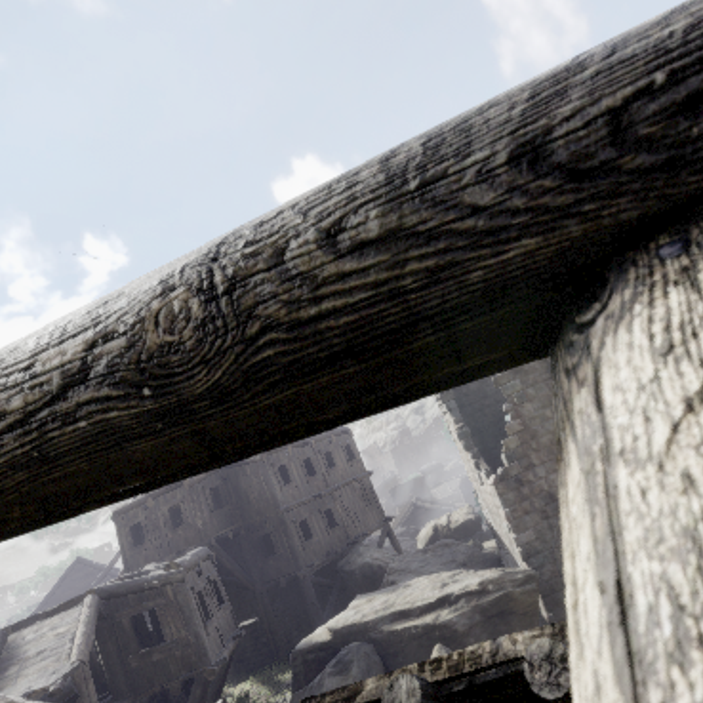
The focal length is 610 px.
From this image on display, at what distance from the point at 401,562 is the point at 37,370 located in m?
27.0

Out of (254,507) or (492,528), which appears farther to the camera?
(254,507)

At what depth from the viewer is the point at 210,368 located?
42.8 inches

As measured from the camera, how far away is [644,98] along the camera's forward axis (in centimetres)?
72

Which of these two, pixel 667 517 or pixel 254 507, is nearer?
pixel 667 517

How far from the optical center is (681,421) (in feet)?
1.58

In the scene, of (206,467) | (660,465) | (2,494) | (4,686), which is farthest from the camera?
(4,686)

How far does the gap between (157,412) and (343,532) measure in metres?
32.6

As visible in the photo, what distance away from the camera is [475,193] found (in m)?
0.84

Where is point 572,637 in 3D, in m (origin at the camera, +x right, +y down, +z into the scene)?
(0.19, 0.24, 0.53)

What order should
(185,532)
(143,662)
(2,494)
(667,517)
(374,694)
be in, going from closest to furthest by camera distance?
(667,517) < (2,494) < (374,694) < (143,662) < (185,532)

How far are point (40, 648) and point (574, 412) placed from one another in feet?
66.5

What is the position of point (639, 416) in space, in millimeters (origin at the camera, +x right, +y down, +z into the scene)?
(263, 58, 540)

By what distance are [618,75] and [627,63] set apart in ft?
0.07

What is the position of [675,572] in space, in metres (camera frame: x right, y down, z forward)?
(0.22, 0.15, 0.41)

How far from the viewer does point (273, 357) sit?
102 cm

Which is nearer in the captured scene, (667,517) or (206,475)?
(667,517)

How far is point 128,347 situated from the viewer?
120 cm

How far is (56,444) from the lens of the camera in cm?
131

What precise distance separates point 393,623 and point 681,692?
818 inches

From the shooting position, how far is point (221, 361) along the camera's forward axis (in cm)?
107

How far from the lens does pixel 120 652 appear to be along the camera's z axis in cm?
1878

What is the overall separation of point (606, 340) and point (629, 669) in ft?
1.19
